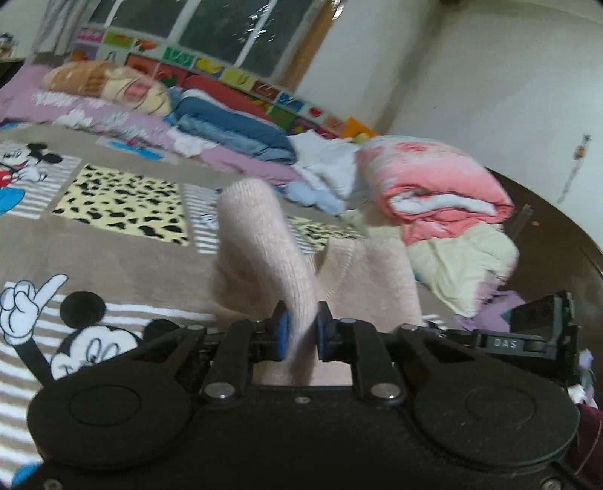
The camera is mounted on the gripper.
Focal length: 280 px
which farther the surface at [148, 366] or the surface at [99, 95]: The surface at [99, 95]
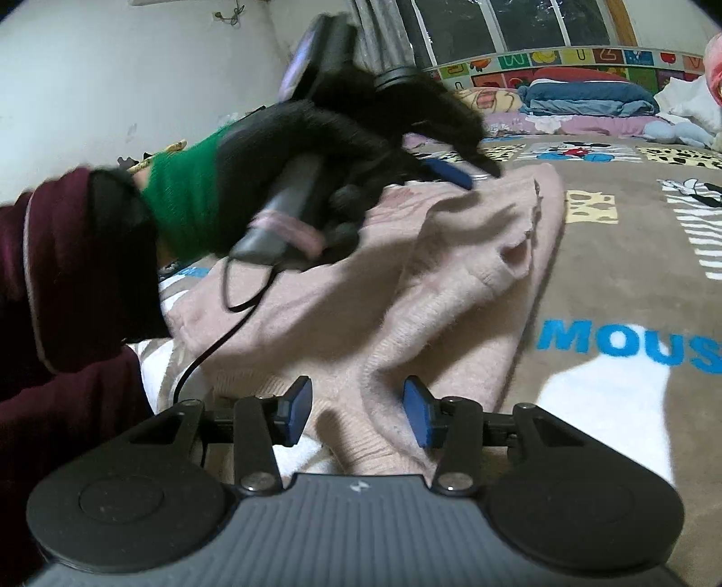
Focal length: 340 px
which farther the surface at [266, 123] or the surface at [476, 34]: The surface at [476, 34]
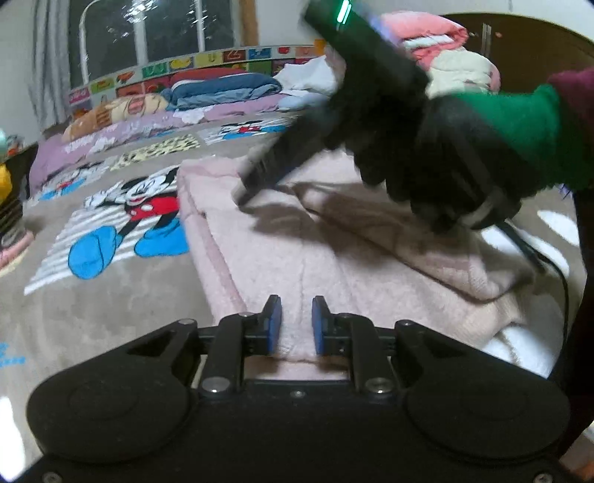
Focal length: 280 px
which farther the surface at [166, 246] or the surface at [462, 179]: The surface at [166, 246]
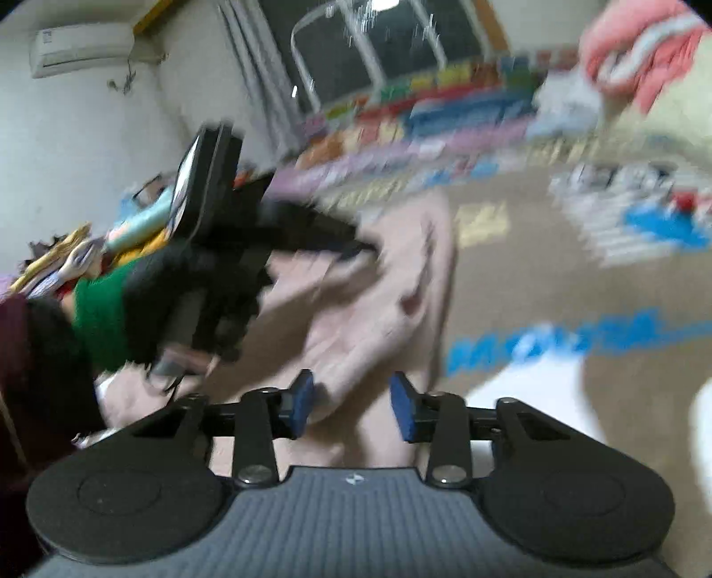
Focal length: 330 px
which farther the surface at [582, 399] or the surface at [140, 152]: The surface at [140, 152]
